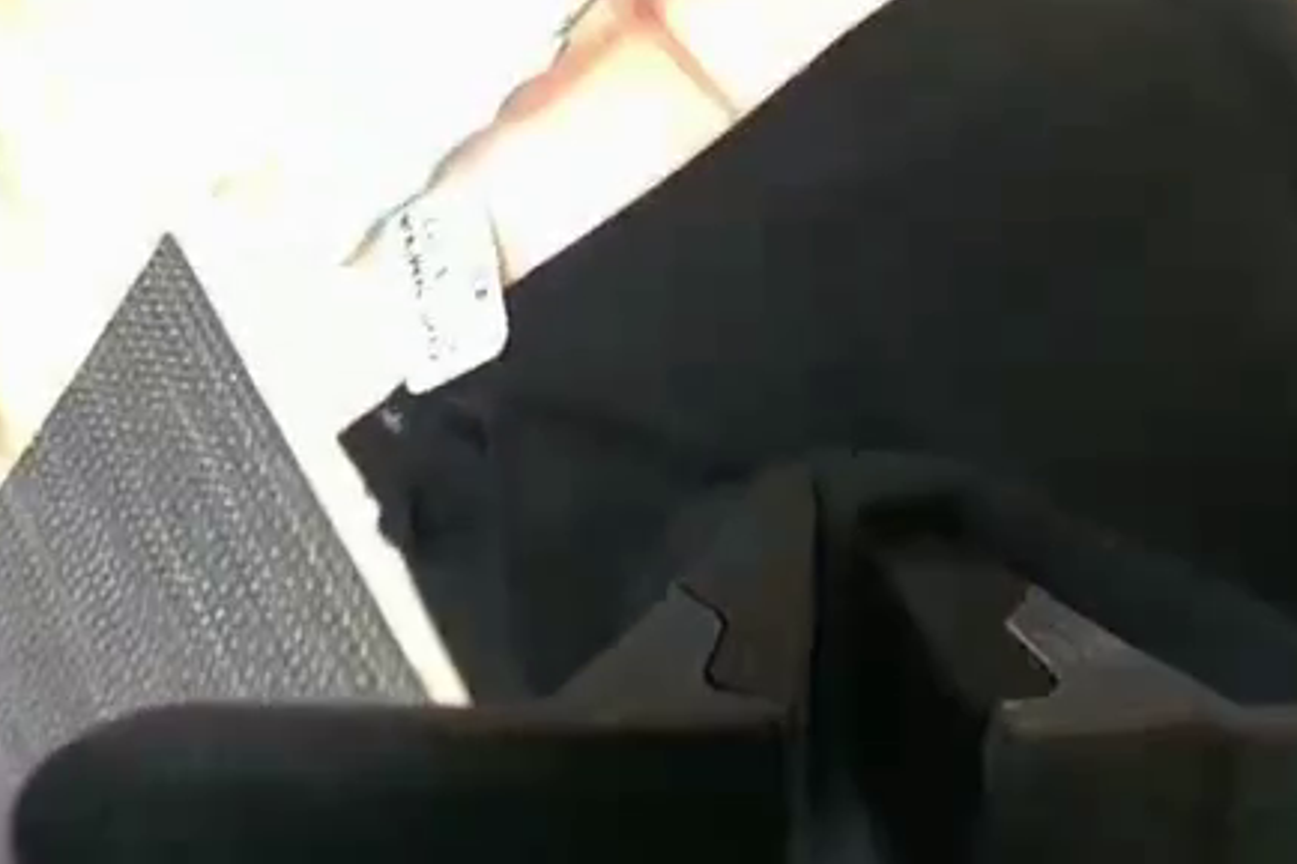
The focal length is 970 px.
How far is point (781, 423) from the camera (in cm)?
20.1
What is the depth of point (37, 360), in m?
0.344
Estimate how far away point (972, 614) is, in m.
0.069
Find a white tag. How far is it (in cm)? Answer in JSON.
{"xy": [437, 237], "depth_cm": 24.8}
